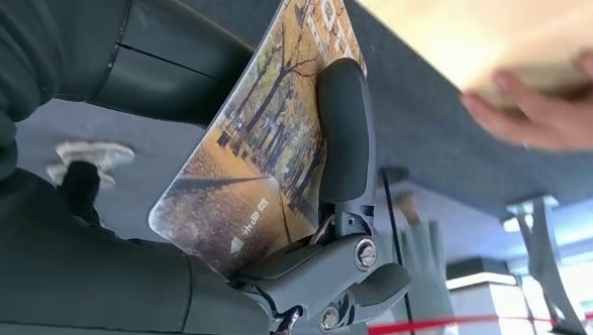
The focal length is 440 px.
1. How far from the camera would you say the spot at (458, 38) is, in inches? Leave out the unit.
12.5
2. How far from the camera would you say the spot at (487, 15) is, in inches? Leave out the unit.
11.7
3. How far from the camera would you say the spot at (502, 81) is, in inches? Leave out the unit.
14.1
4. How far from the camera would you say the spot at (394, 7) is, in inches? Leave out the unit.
11.3
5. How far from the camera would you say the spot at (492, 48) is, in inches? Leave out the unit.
13.0
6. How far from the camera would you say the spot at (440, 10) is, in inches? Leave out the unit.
11.5
